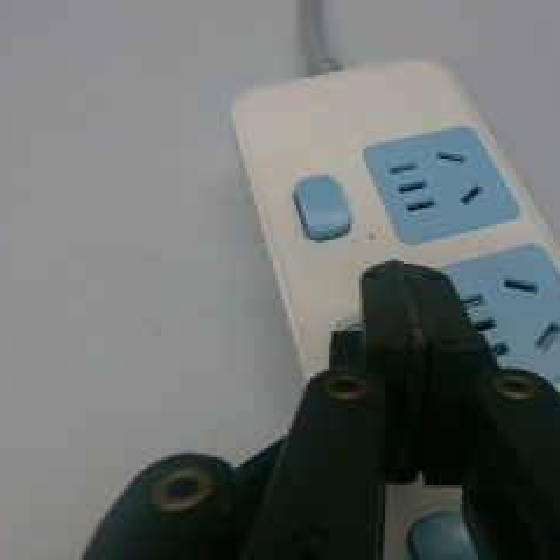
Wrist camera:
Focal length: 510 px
<question>will need to grip the blue rocker switch, how wide is it
(in millimetres) Roughly is fine.</question>
<answer>12 millimeters</answer>
<question>I want to know how far the blue rocker switch is from the camera. (in millimetres) Roughly is fine.</question>
<answer>127 millimeters</answer>
